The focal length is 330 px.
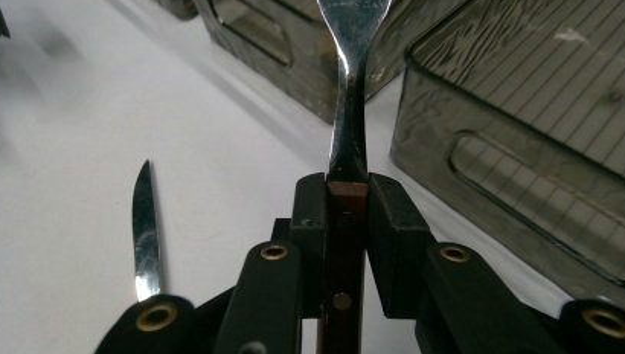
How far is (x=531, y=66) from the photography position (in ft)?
0.733

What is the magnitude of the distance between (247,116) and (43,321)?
6.45 inches

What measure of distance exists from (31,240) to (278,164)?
159 millimetres

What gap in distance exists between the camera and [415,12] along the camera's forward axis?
0.195 metres

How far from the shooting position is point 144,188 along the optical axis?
208mm

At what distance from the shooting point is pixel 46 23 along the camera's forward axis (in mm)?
321

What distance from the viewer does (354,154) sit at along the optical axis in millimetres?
96

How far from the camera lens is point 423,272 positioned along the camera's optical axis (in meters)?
0.070

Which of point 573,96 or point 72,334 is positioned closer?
point 72,334

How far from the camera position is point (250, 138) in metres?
0.221

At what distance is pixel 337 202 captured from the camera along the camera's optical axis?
0.090 metres

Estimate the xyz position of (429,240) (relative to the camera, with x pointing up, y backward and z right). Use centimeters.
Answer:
(-1.4, -7.1, 2.5)

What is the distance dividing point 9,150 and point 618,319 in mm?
334

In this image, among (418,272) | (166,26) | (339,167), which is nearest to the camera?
(418,272)

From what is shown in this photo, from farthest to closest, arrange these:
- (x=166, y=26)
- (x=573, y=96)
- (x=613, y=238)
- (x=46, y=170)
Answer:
(x=166, y=26)
(x=46, y=170)
(x=573, y=96)
(x=613, y=238)

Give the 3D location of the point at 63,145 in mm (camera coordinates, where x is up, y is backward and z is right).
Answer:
(23, -238, -181)

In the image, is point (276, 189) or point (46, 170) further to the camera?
point (46, 170)

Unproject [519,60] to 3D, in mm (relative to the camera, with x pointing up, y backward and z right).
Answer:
(81, -227, 143)

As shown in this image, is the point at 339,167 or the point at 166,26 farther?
the point at 166,26

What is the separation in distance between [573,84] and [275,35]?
0.214 metres

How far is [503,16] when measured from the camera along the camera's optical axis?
195 mm

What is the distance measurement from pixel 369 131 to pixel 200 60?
0.153 m

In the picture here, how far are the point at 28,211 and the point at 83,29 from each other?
19.1 cm
